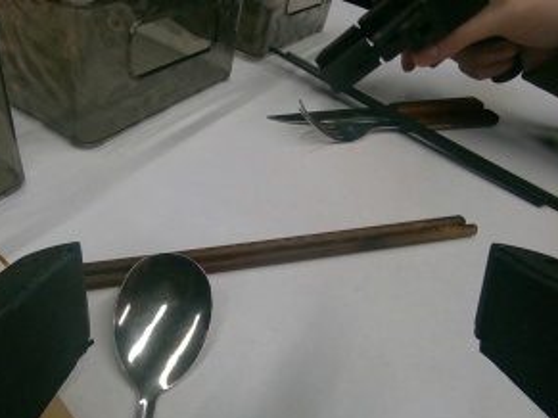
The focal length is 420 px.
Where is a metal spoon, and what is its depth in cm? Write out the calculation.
Position in the image: (165, 300)
Edges: (119, 356), (196, 356)
Apparent size = 196 - 119 = 77 px
Physical size ≈ 2.7 cm
Distance = focal length · physical size / apparent size = 420 · 2.7 / 77 = 14.7 cm
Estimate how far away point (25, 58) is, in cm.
21.7
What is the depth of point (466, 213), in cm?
26.0
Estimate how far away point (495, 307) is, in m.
0.079
